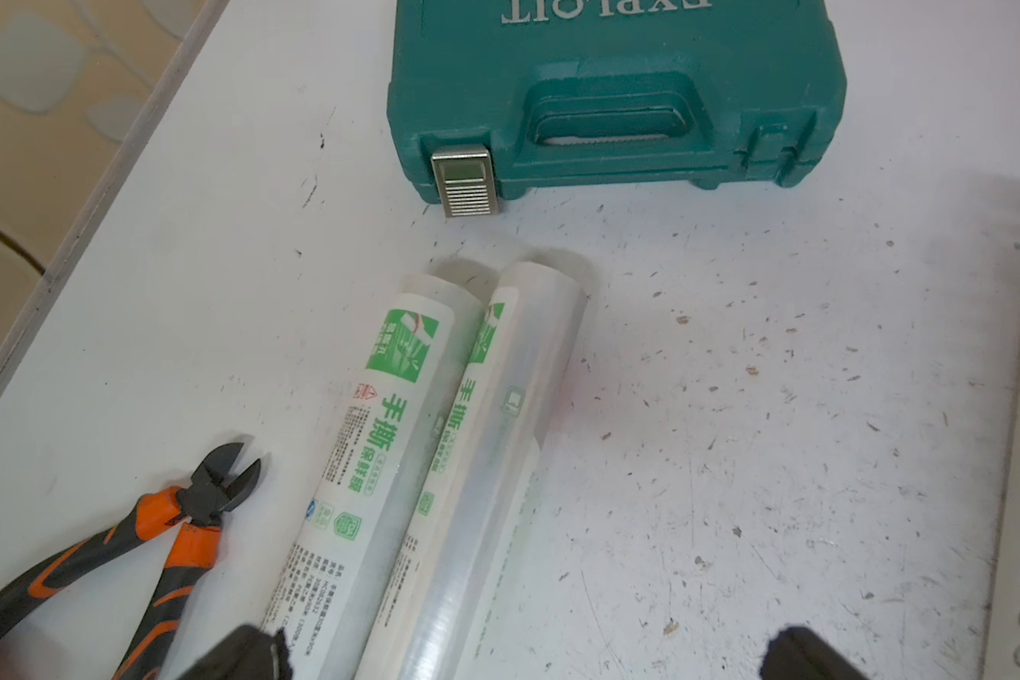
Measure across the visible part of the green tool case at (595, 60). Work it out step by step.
True size ≈ 23.7 cm
Opposite edges: (394, 60), (840, 60)
Apparent size = 840 − 394 = 446 px
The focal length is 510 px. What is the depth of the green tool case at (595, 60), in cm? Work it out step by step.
Distance from the camera = focal length × true size / apparent size = 510 × 23.7 / 446 = 27.1 cm
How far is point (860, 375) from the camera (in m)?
0.28
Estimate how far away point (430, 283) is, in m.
0.25
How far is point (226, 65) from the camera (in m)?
0.36
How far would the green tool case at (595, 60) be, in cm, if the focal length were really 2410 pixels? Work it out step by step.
Distance from the camera = focal length × true size / apparent size = 2410 × 23.7 / 446 = 128.1 cm
